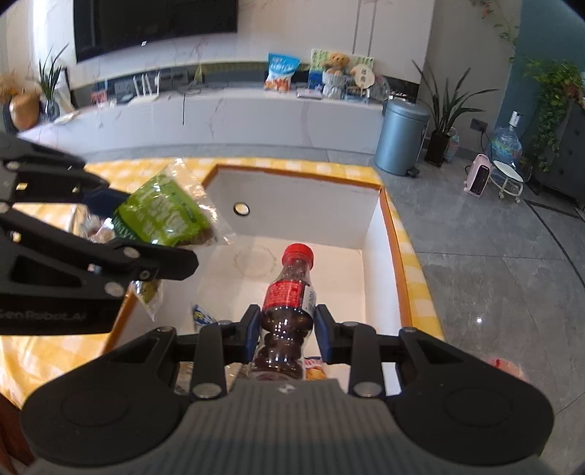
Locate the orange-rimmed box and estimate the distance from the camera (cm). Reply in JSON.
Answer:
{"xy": [391, 222], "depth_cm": 27.6}

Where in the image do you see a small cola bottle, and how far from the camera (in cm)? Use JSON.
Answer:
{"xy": [287, 311], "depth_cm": 13.4}

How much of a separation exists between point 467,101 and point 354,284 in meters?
2.009

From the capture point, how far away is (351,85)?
4.698 feet

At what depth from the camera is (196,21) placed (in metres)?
1.143

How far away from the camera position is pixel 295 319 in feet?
0.433

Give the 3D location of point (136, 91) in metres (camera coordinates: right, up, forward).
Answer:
(-1.034, 1.054, 1.437)

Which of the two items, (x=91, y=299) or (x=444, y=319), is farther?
(x=444, y=319)

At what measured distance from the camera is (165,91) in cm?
148.8

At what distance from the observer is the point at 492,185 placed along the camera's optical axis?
1.554 metres

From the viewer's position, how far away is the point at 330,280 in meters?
0.357

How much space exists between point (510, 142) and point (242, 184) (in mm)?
2137

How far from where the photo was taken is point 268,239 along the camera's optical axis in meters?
0.404

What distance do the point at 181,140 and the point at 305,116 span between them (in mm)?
774

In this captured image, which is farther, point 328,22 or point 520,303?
point 328,22

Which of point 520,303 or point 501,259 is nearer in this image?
point 520,303

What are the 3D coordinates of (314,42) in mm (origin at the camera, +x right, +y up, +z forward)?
(161, 1243, 1338)

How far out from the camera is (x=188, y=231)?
14.7 cm

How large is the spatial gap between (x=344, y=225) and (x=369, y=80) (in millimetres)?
1505
